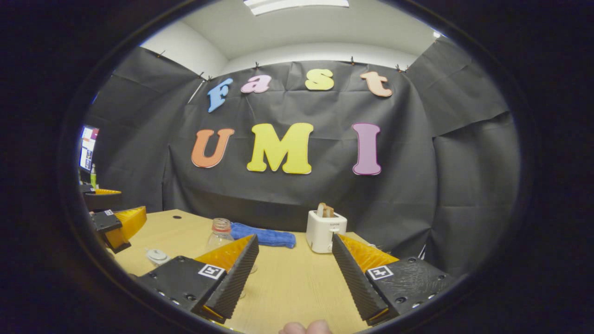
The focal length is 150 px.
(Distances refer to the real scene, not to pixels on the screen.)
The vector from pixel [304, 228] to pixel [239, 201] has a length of 38 cm.
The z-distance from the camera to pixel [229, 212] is 75 cm.
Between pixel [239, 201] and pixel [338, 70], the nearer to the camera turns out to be pixel [239, 201].
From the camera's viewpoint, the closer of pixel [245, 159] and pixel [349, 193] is pixel [349, 193].
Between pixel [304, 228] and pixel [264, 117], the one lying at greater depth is pixel [264, 117].
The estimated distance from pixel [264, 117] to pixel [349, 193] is 70 cm.
